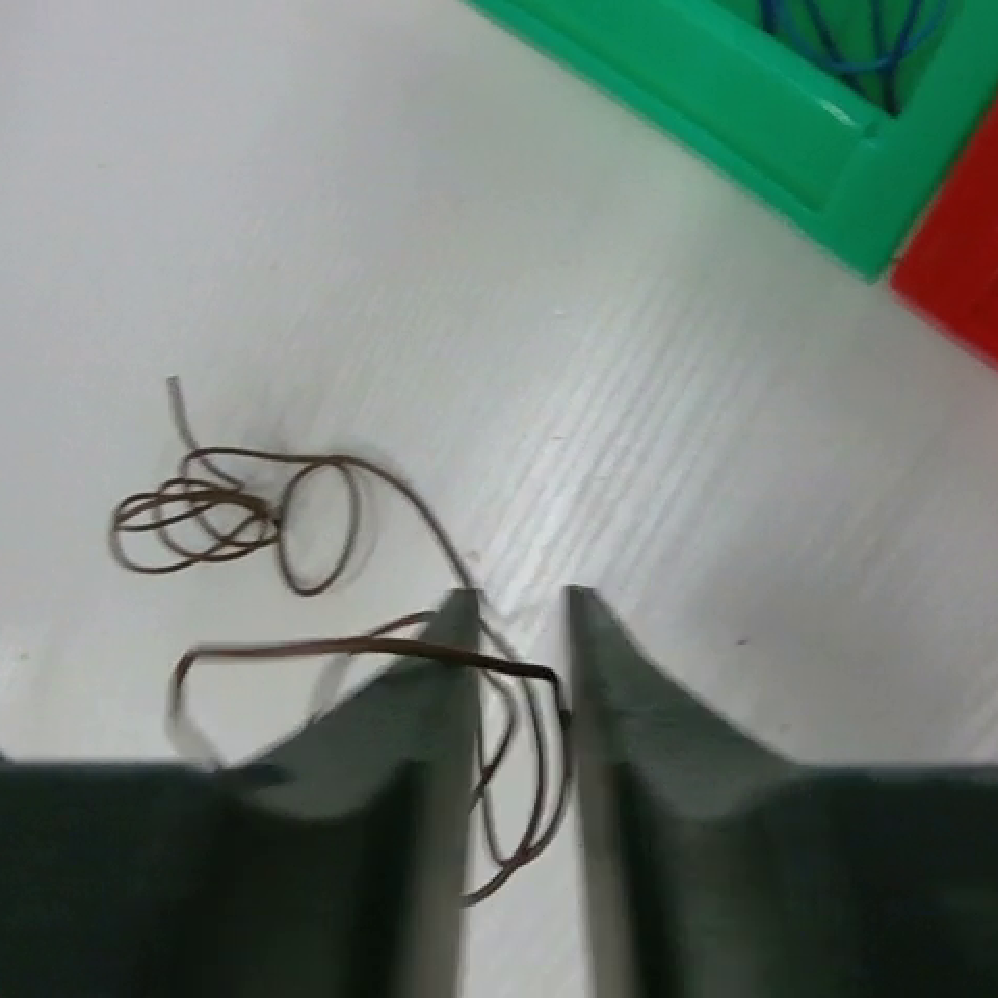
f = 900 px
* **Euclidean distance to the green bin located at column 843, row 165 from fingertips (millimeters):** 96
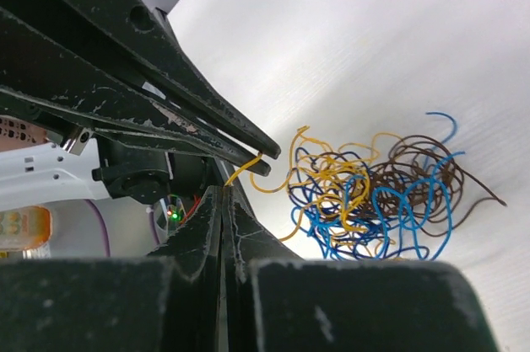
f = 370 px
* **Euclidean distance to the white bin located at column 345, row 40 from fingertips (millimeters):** 298
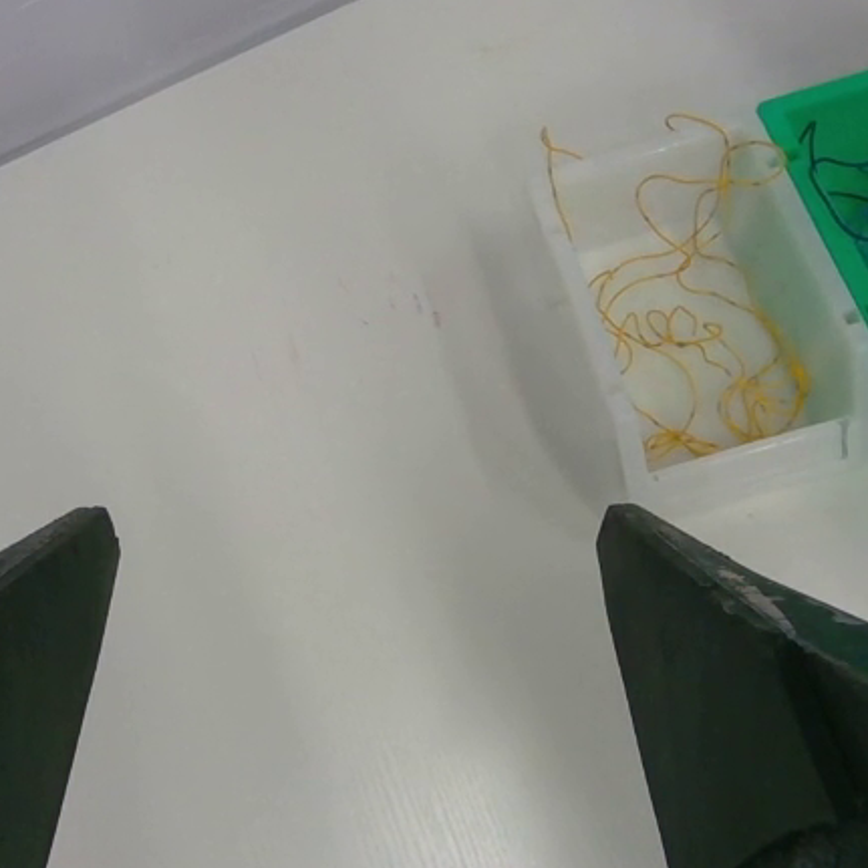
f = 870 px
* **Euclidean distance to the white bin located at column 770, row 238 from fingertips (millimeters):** 371
